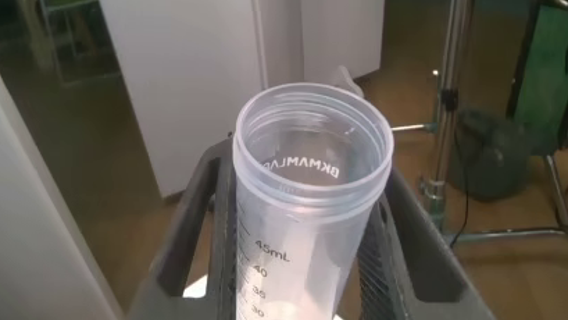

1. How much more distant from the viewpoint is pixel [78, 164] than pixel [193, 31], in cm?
52.1 cm.
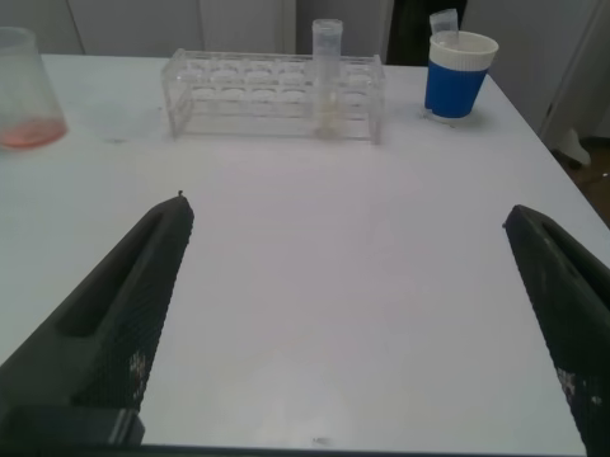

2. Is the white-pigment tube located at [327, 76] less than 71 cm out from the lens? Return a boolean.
True
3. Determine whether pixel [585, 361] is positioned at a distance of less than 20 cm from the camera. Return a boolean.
True
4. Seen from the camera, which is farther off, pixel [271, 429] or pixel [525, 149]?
Pixel [525, 149].
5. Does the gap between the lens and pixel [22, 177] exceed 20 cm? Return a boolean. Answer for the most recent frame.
True
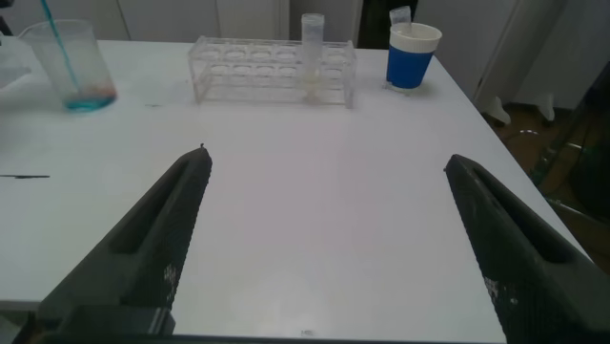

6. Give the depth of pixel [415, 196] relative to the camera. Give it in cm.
33.9 cm.
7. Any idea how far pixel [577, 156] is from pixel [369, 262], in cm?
164.7 cm.
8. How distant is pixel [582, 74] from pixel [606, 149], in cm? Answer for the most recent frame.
68.6 cm.
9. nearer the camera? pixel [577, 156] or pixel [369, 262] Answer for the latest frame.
Pixel [369, 262].
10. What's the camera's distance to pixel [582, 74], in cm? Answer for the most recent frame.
166.7 cm.
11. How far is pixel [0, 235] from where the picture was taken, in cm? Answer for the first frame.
86.5 cm.
